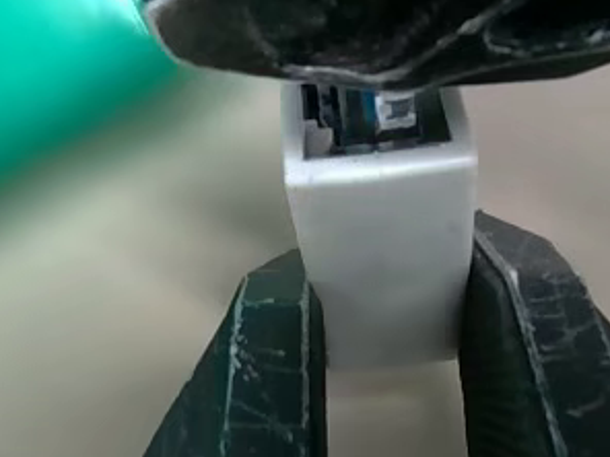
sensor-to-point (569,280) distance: 0.075 metres
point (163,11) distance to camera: 0.064 metres
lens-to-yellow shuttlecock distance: no yellow shuttlecock in this image
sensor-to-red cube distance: can't see any red cube
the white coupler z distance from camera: 0.080 metres
